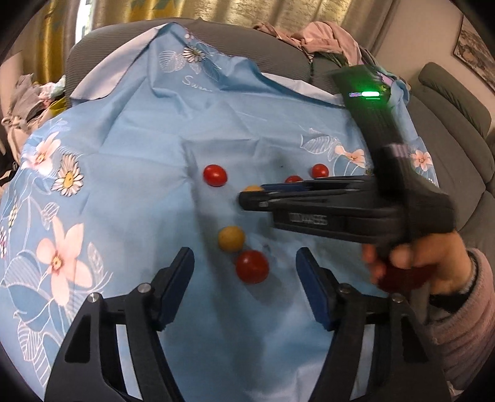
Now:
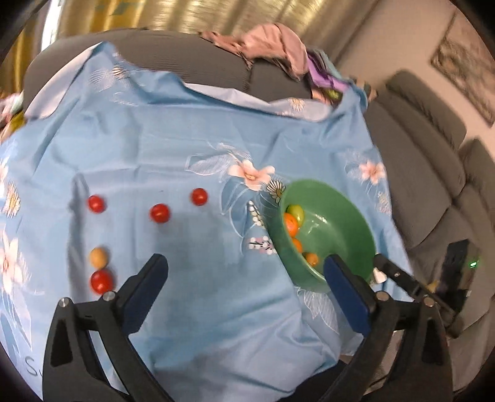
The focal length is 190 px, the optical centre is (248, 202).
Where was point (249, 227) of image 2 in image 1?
hidden
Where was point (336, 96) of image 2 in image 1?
[385, 90]
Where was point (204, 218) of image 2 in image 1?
hidden
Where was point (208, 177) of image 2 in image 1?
[319, 155]
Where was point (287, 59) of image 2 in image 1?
[344, 54]
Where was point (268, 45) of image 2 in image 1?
[325, 41]
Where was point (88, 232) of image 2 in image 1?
[209, 208]
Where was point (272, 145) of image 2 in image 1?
[348, 133]
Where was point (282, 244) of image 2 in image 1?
hidden
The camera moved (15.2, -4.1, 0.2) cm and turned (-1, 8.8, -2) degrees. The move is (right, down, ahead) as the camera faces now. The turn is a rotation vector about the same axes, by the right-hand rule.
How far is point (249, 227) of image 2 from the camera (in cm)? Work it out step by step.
In image 1: hidden, so can't triangulate
Depth by eye: about 28.4 cm
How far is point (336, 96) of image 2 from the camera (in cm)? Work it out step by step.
In image 1: (385, 90)
Lens distortion: too large to triangulate
Depth by eye: about 60.6 cm
